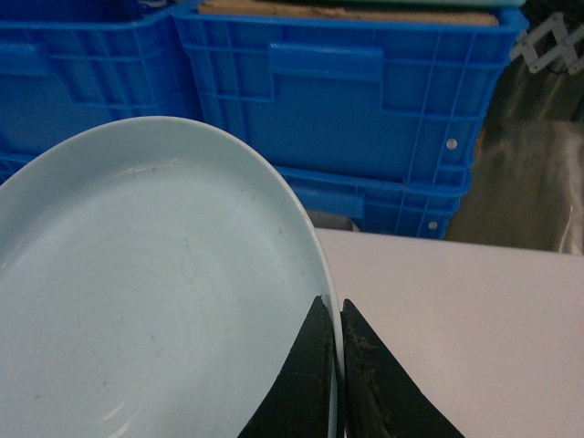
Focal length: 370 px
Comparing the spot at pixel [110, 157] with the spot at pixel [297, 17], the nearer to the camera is the spot at pixel [110, 157].
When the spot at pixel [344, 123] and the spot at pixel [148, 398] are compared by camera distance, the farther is the spot at pixel [344, 123].
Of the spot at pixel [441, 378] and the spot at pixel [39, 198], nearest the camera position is the spot at pixel [39, 198].
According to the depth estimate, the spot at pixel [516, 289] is 0.352 metres from the camera.
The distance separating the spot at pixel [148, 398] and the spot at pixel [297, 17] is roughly 0.361 metres.
